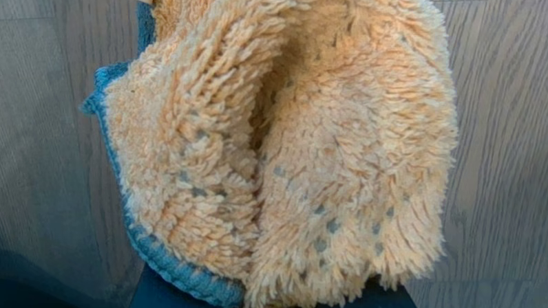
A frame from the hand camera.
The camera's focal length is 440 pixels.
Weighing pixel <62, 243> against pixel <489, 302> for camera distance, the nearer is pixel <62, 243>.
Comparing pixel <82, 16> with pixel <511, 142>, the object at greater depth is pixel <511, 142>.
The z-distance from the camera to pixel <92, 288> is 47.7 cm.
